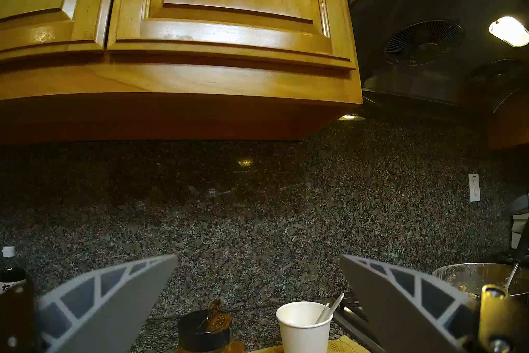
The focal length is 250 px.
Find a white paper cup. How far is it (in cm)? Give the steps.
Pixel: (304, 338)
Edges: (283, 347), (328, 338)
Size in the image = sqrt((328 - 283)^2 + (347 - 338)^2) = 46 px
True size: about 6.8 cm
Depth = focal length * true size / size in the image = 250 * 6.8 / 46 = 37.0 cm
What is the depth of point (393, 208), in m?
0.785
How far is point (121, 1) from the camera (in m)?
0.334
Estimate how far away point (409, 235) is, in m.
0.795
